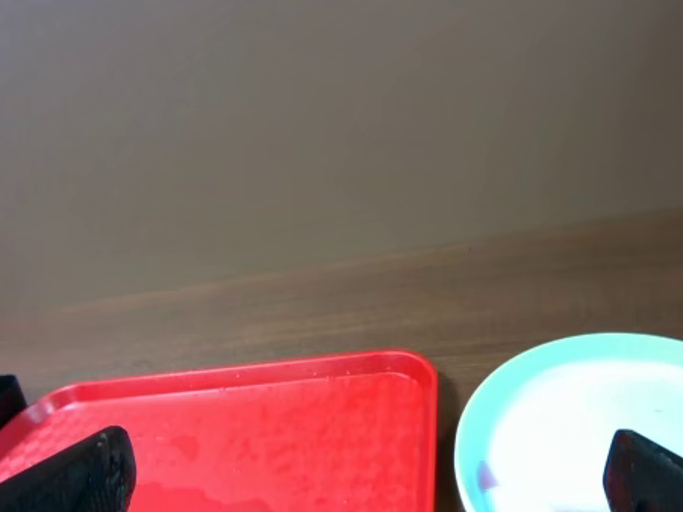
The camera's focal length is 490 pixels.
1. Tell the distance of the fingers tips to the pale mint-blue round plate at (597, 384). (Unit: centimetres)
~27.9 cm.
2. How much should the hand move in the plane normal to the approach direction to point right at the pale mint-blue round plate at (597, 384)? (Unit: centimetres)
15.0 cm right and 13.3 cm down.
